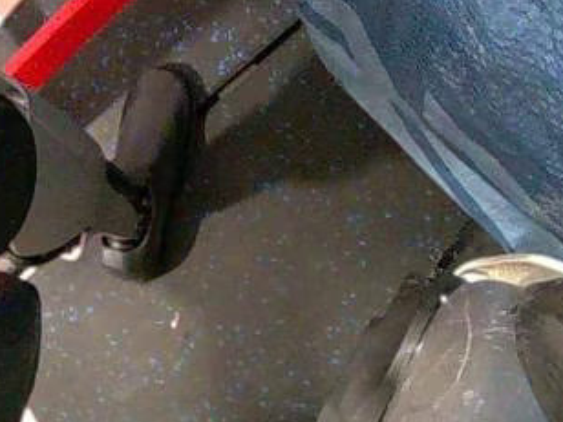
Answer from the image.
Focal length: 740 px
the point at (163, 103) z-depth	66.0cm
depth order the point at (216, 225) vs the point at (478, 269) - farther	The point at (216, 225)
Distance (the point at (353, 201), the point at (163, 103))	19.2cm
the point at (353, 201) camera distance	62.3cm
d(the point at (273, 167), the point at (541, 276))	39.4cm
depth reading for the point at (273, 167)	64.4cm
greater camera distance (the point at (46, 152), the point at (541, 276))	The point at (46, 152)
